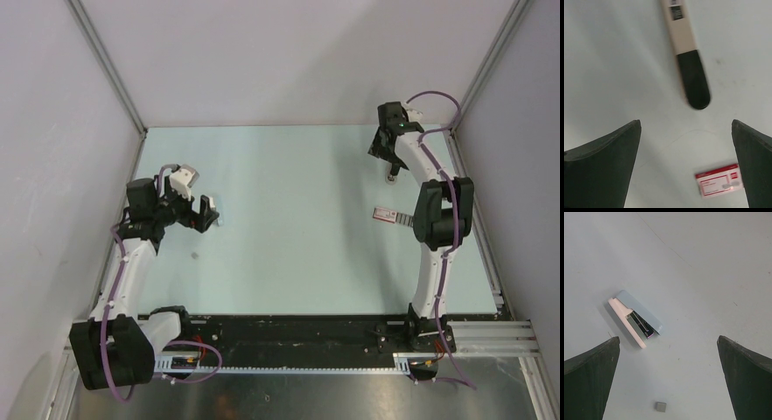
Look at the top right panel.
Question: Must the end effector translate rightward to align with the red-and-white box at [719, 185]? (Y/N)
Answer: Y

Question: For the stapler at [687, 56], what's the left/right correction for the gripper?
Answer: right 0.4 cm

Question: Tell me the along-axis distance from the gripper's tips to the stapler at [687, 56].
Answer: approx. 9.6 cm

